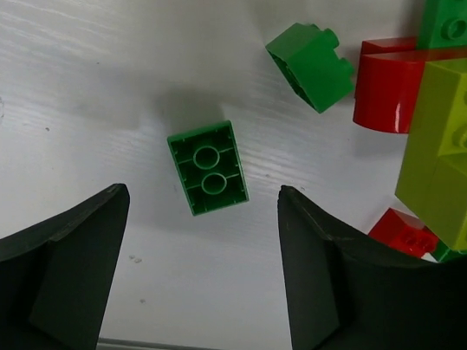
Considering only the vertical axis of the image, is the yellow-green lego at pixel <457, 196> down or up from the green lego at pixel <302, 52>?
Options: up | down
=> down
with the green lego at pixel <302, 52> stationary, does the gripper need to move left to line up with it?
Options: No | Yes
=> No
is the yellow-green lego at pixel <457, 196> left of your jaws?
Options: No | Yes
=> No
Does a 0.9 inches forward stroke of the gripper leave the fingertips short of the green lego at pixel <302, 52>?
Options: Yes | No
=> Yes
